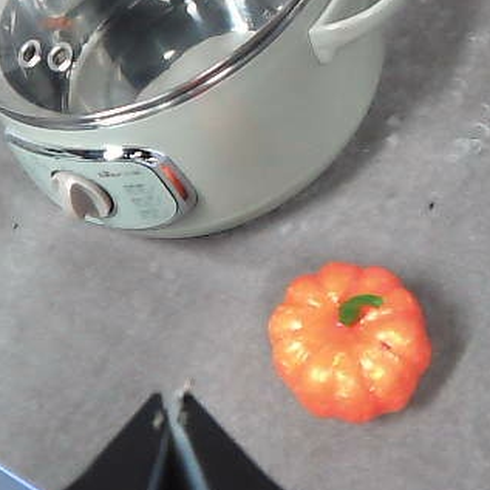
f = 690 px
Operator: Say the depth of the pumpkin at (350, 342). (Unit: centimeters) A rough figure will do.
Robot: 34
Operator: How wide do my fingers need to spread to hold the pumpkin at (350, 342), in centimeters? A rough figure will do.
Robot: 8
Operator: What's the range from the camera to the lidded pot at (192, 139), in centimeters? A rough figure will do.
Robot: 36
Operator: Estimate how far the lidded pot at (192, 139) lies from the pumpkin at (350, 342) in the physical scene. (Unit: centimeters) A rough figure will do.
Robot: 13
